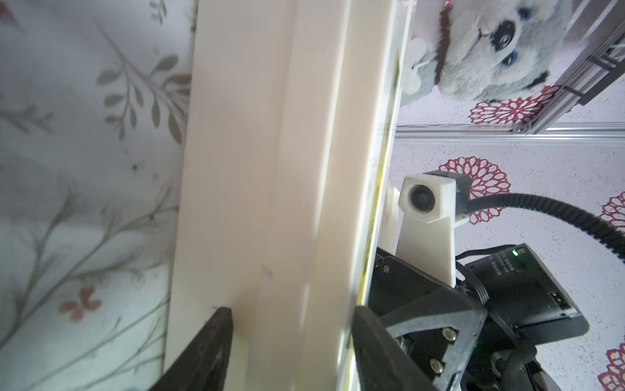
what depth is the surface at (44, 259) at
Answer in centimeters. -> 7.6 centimeters.
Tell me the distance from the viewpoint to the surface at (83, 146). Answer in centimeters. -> 8.2 centimeters.
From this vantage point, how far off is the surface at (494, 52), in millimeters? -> 208 millimeters.
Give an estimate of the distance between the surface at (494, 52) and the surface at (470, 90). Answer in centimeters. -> 3.8 centimeters.
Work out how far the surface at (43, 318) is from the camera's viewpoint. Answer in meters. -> 0.078 meters.
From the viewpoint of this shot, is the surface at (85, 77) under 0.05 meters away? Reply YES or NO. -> NO.
